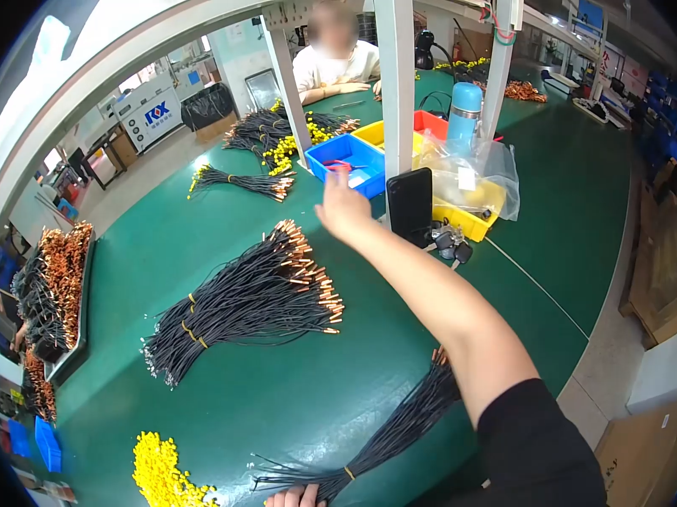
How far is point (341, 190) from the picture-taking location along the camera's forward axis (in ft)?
1.31

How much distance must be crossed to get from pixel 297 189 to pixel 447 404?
22.03 inches

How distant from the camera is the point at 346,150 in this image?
26.12 inches

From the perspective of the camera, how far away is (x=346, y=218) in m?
0.36

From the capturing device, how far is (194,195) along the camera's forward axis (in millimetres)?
712

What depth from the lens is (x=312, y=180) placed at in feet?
2.09

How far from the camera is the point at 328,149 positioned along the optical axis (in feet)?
2.08

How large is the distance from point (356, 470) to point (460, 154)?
1.948 feet

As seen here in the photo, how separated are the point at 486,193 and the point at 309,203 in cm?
40.0

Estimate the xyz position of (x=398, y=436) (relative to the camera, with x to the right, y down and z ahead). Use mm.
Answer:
(78, 247, 278)

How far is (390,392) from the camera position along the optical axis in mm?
340

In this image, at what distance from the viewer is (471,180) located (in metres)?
0.45

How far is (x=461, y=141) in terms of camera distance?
1.502 feet

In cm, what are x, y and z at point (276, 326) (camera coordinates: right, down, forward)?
(-10.6, 12.4, 42.0)

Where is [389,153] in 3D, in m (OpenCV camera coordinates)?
(0.072, -0.145, 0.348)
